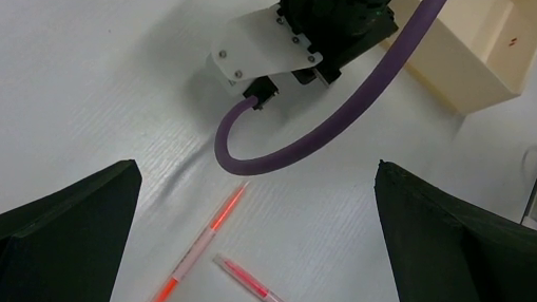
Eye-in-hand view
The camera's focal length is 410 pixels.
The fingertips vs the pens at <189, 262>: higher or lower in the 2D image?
In the 2D image, the fingertips appear higher than the pens at <189, 262>.

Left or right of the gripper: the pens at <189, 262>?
From what I can see, left.

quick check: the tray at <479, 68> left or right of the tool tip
For the tray at <479, 68>, it's right.

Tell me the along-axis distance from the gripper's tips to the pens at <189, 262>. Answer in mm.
Estimated 46 millimeters.

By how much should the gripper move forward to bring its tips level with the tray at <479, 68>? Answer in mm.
216 millimeters from the fingertips.

